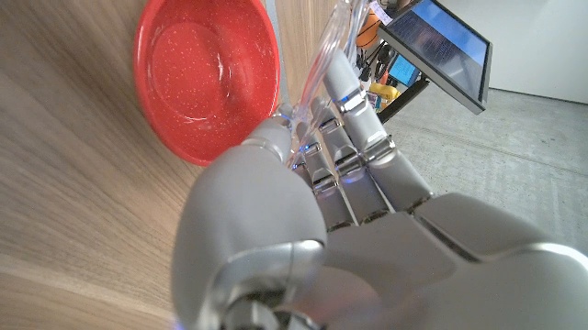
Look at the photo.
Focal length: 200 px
line length the bowl @ x=207, y=78 to the surface at x=108, y=91: 9 centimetres
spatial distance the surface at x=106, y=97 to the surface at x=81, y=171: 6 centimetres
farther object (the surface at x=86, y=220 | the bowl @ x=207, y=78): The bowl @ x=207, y=78
closest between the surface at x=108, y=91 and the surface at x=468, y=140: The surface at x=108, y=91
the surface at x=530, y=127 to the surface at x=127, y=100 depth separation: 129 centimetres
viewer distance to the surface at x=81, y=171: 17 centimetres
sensor-to-surface at x=106, y=97 distance: 17 centimetres
